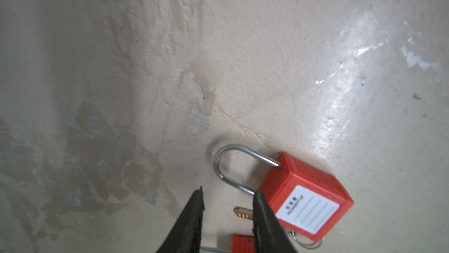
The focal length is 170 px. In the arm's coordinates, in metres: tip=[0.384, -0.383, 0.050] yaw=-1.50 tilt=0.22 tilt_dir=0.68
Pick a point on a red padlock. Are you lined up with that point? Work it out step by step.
Red padlock: pixel (306, 201)
Where the gripper would land: (232, 166)
Gap right in the image ≈ 0.049 m
Gap up in the image ≈ -0.008 m
Image right, in the arm's axes = (cos(yaw), sin(yaw)) = (cos(-1.50), sin(-1.50)) = (0.071, -0.997)
Image up, in the arm's axes = (-sin(yaw), cos(yaw)) = (0.997, 0.071)
Move = gap right × image right + gap up × image up = 0.049 × (0.071, -0.997) + (-0.008) × (0.997, 0.071) = (-0.004, -0.049) m
New position = tip + move = (0.384, -0.383) + (-0.004, -0.049) = (0.380, -0.432) m
Length of the move = √((-0.004)² + (-0.049)²) = 0.049 m
Lined up (within 0.02 m)? 0.049 ≥ 0.02, so no
